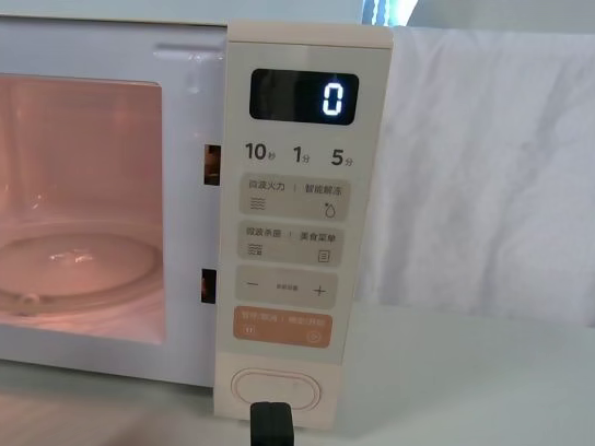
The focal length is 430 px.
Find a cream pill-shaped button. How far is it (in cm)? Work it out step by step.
Location: (255, 385)
Edge pixels: (232, 382), (320, 394)
Size in pixels = √((320 − 232)² + (394 − 382)²) = 89 px
Real size ≈ 5.6 cm
Distance from the camera = focal length × real size / size in pixels = 430 × 5.6 / 89 = 27.1 cm
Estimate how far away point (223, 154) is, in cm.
22.6
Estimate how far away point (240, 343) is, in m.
0.267
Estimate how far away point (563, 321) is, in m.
0.536
